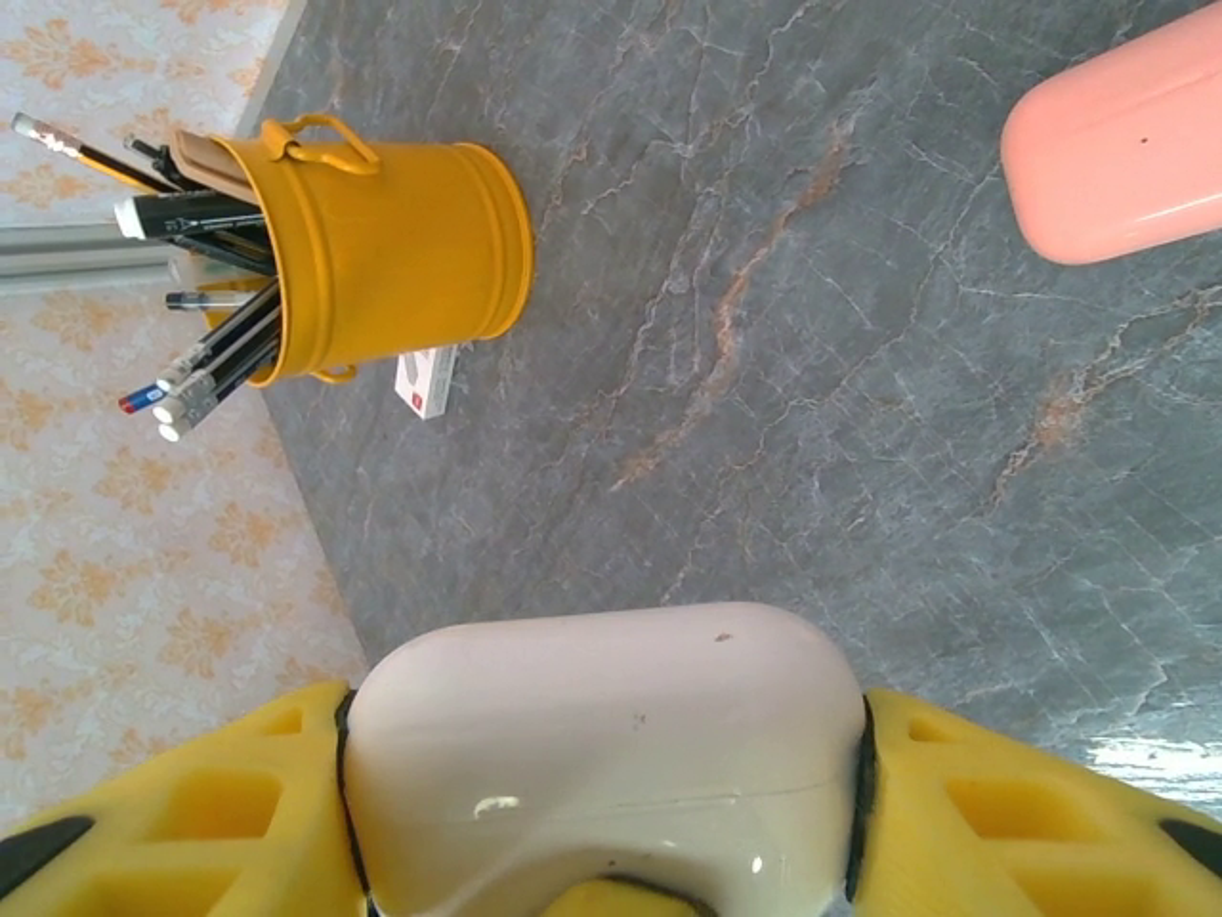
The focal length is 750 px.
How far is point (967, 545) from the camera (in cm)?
23.1
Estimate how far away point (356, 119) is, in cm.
40.8
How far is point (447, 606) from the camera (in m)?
0.480
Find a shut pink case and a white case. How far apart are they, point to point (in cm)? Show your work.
Shut pink case: at (1123, 153), depth ~ 16.3 cm
White case: at (602, 746), depth ~ 7.3 cm
Difference across the image ~ 14.7 cm
Depth difference = 16.3 - 7.3 = 9.0 cm
Straight-line distance = sqrt(difference across the image**2 + depth difference**2) = sqrt(14.7**2 + 9.0**2) = 17.2 cm
